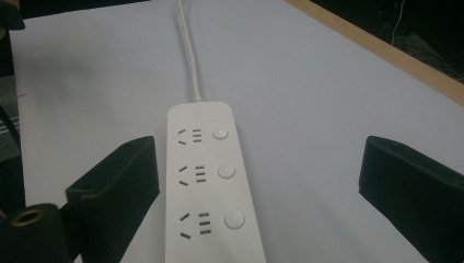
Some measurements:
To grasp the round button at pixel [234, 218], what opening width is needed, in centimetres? About 1.5 cm across.
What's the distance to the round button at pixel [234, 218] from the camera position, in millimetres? I'd estimate 177 mm.
